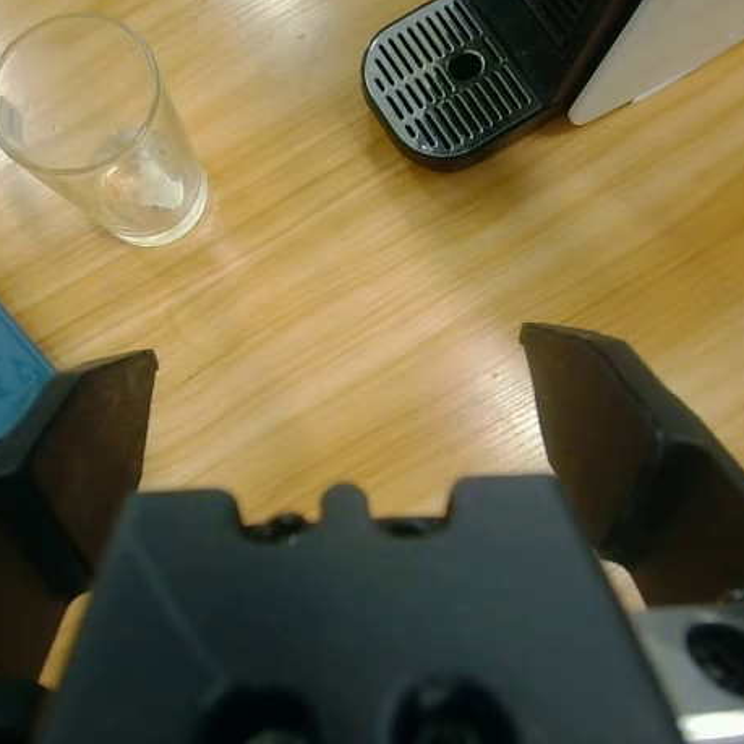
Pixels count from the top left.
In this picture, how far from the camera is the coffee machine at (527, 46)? 231 millimetres
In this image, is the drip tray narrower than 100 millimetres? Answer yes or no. yes
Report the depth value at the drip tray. 247 millimetres
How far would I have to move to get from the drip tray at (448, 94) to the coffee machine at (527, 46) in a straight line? 41 millimetres
